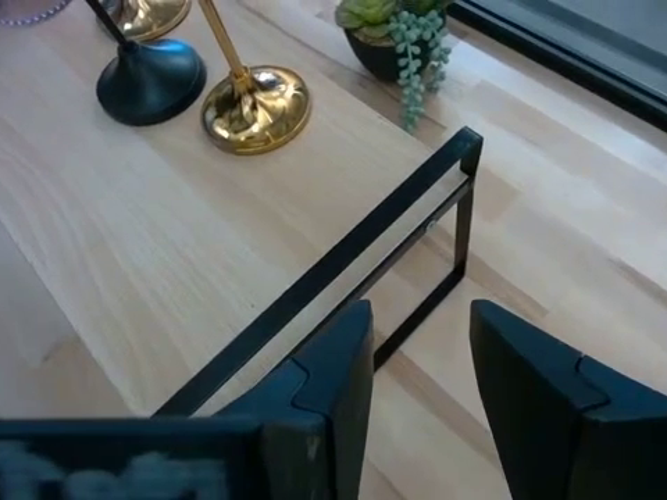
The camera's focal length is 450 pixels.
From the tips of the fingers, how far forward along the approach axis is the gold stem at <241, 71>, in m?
0.17
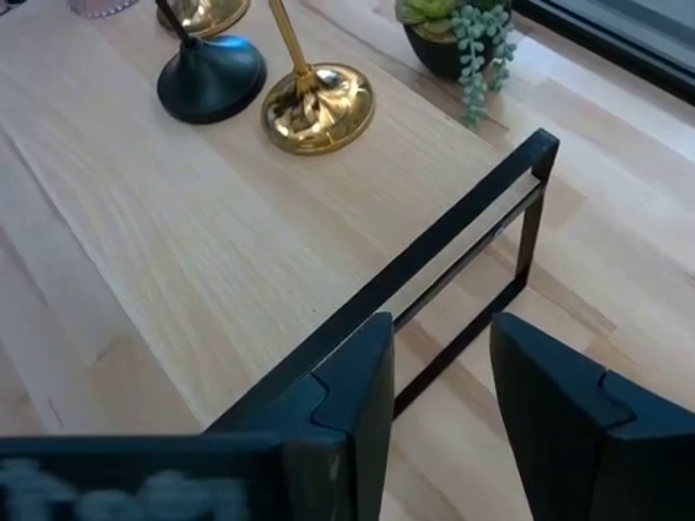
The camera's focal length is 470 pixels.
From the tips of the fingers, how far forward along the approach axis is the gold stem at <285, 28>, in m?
0.16
